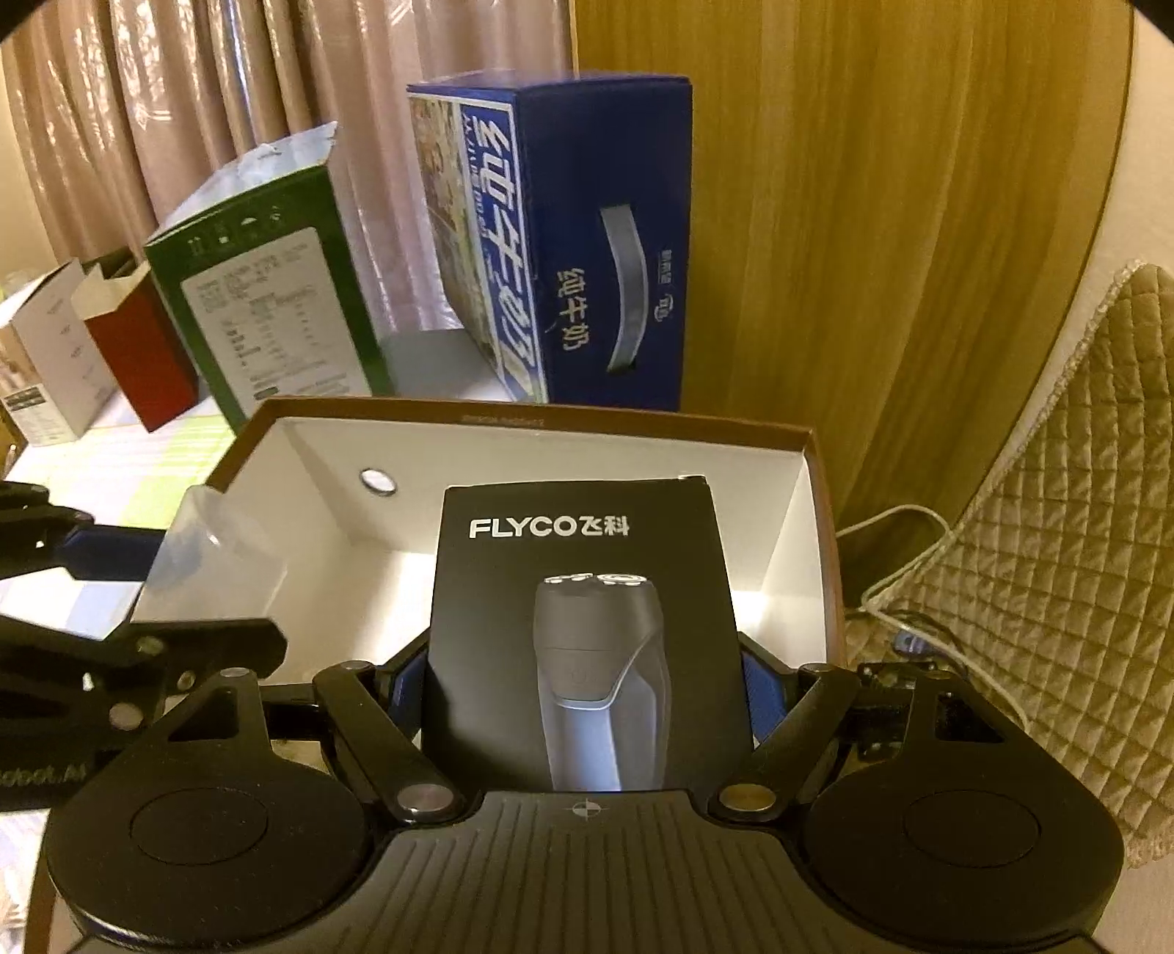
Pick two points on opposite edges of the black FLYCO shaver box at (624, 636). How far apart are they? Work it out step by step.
Actual size: about 6.7 cm
Edge pixels: (431, 626), (736, 642)
Size in pixels = sqrt((736 - 431)^2 + (642 - 626)^2) = 305 px
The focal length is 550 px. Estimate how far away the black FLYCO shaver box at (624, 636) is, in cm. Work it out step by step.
Depth = focal length * actual size / size in pixels = 550 * 6.7 / 305 = 12.1 cm
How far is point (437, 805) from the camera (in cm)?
5.5
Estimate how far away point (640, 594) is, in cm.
11.8
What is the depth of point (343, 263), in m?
0.284
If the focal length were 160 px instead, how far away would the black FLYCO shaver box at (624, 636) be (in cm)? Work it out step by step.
Depth = focal length * actual size / size in pixels = 160 * 6.7 / 305 = 3.5 cm
